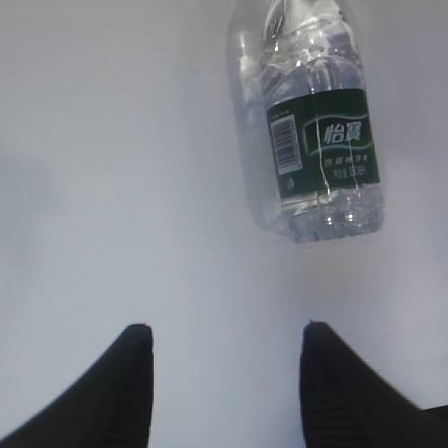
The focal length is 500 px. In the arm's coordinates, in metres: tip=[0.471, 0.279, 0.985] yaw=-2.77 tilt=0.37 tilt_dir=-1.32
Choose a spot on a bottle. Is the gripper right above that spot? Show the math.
Bottle: at (312, 66)
Going straight down, the gripper lands at: (207, 274)
Error right in the picture ≈ 0.056 m
Error up in the picture ≈ 0.121 m
Picture right, in the arm's axes = (cos(yaw), sin(yaw)) = (cos(-2.77), sin(-2.77)) = (-0.932, -0.363)
Picture up, in the arm's axes = (-sin(yaw), cos(yaw)) = (0.363, -0.932)
Move = error right × picture right + error up × picture up = 0.056 × (-0.932, -0.363) + 0.121 × (0.363, -0.932) = (-0.008, -0.133) m
Goal = tip + move = (0.471, 0.279) + (-0.008, -0.133) = (0.463, 0.146) m
Length of the move = √((-0.008)² + (-0.133)²) = 0.133 m
Lined up (within 0.02 m)? 0.133 ≥ 0.02, so no
